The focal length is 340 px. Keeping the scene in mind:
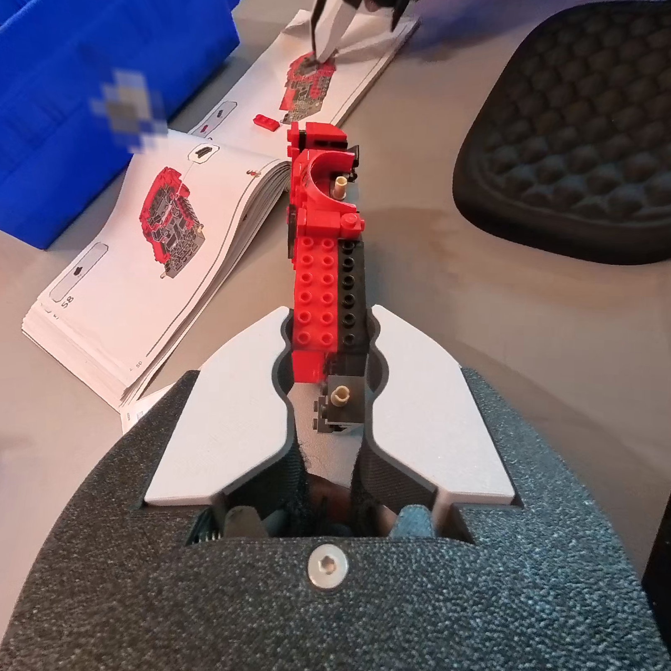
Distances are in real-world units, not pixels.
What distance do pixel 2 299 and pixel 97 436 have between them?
0.543ft

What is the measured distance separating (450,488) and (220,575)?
4.2cm

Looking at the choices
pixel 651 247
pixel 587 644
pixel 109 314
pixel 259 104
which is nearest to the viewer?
pixel 587 644

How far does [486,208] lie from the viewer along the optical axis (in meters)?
0.180

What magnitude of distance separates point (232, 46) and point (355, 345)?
1.159 feet

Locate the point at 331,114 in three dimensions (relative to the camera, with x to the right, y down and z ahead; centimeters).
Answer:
(-0.3, -16.8, 25.5)

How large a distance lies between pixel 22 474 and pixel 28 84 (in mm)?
245

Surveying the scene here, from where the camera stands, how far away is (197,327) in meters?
0.206

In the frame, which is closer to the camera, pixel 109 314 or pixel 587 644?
pixel 587 644

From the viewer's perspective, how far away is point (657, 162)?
16.1 centimetres

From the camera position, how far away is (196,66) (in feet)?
0.971

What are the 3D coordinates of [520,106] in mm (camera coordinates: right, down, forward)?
(106, -131, 194)

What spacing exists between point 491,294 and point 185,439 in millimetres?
157

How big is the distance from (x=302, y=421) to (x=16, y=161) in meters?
0.269

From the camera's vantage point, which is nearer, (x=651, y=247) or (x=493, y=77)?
(x=651, y=247)

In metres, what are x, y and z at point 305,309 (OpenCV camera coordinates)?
(-0.011, -0.010, 0.124)

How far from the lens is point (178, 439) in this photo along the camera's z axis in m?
0.074

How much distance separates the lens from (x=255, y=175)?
21.2 centimetres

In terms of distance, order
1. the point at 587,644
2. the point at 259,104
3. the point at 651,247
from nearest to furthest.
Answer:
the point at 587,644, the point at 651,247, the point at 259,104

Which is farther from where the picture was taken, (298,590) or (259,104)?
(259,104)

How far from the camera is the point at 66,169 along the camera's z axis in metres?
0.254

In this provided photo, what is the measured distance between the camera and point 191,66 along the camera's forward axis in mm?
292

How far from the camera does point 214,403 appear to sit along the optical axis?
8.3 cm
